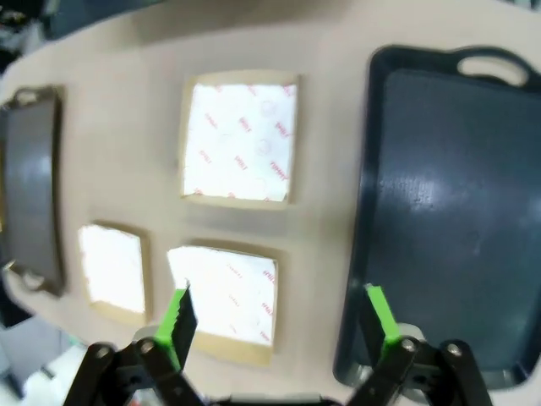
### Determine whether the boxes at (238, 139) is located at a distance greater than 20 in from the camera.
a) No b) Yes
a

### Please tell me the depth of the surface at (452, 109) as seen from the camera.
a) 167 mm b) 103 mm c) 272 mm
c

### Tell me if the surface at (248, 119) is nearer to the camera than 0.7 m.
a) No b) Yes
b

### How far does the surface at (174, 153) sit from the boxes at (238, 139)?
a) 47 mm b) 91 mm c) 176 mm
b

